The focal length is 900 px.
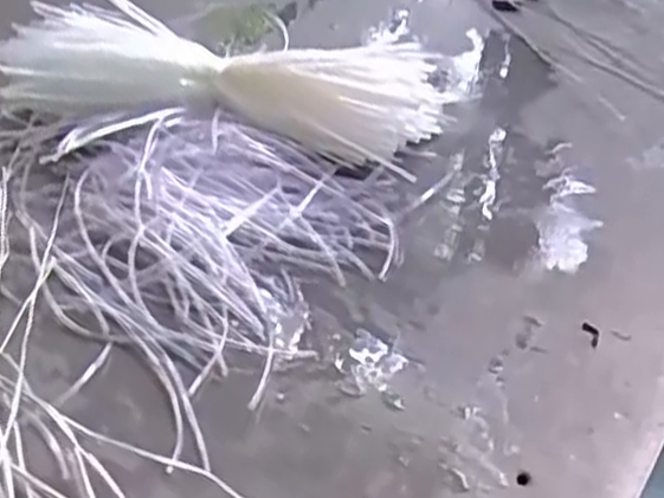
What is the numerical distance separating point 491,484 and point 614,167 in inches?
14.94

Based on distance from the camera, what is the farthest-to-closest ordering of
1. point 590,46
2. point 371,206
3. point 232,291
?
1. point 590,46
2. point 371,206
3. point 232,291

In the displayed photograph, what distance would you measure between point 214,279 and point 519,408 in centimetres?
24.6

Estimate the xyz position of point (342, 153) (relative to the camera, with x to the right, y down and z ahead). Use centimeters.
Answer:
(0.9, -8.3, 78.5)

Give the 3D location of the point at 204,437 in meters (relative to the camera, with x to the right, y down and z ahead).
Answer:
(-0.086, 0.127, 0.603)

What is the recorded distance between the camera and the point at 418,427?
0.61 meters

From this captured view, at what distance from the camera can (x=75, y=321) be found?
67.6 centimetres

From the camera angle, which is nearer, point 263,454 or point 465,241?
point 263,454

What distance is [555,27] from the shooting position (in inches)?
40.45

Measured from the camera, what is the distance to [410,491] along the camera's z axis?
0.57 meters

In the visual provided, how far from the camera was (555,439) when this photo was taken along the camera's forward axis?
1.994ft

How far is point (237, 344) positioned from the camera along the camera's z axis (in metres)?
0.66

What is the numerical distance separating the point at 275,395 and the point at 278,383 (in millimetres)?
11

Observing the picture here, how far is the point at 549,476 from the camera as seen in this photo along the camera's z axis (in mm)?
587

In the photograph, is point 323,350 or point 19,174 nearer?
point 323,350

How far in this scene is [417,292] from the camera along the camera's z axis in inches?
27.92

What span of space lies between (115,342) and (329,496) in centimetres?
20.0

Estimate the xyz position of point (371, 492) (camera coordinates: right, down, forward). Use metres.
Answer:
(0.025, 0.156, 0.575)

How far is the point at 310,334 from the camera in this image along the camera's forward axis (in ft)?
2.17

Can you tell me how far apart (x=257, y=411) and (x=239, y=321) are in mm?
83

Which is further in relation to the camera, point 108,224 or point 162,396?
point 108,224

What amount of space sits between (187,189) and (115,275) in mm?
99

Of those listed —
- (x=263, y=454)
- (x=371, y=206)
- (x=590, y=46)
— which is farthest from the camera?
(x=590, y=46)
